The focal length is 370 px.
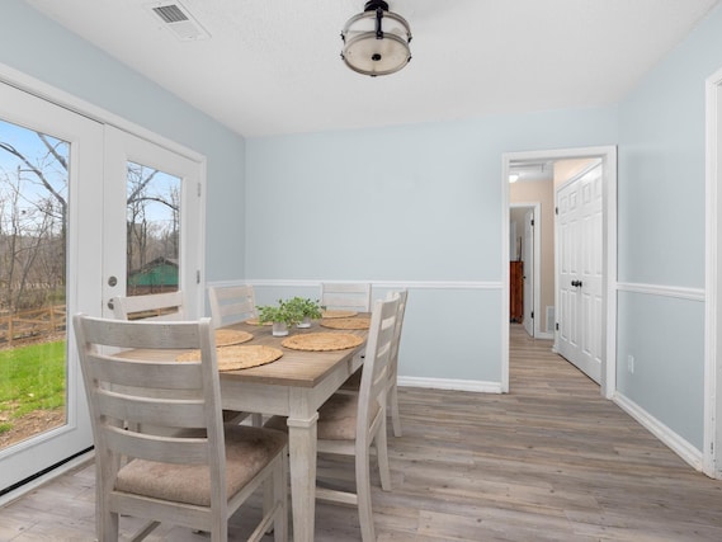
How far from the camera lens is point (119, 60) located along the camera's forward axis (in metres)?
2.34

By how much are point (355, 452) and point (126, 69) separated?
2675 mm

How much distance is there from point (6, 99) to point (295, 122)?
2019 millimetres

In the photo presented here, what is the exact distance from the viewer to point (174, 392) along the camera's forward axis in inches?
50.2

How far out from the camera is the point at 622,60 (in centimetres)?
234

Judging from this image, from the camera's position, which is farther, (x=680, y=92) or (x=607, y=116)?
(x=607, y=116)

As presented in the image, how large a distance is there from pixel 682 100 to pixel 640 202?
0.69 meters

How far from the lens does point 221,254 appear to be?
344cm

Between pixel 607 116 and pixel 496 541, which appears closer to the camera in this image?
pixel 496 541

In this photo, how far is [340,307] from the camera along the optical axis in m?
2.73

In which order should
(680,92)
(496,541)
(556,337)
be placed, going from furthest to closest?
(556,337), (680,92), (496,541)

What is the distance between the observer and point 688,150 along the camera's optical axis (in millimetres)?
2066

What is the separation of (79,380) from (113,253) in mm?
760

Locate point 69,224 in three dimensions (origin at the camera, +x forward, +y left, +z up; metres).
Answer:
(2.07, 1.61, 0.26)

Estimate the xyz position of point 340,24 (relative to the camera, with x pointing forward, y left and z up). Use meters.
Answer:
(2.00, 0.11, 1.33)

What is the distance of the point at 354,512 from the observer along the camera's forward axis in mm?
1633

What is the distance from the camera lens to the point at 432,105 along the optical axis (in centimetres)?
299

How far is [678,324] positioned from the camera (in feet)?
7.07

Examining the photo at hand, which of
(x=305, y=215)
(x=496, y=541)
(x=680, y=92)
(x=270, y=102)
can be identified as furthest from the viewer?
(x=305, y=215)

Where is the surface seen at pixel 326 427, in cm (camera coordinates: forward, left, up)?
(147, 14, -62)

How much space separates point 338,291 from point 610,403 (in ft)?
7.60

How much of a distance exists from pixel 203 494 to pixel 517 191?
5798mm

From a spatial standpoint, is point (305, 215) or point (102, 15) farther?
point (305, 215)
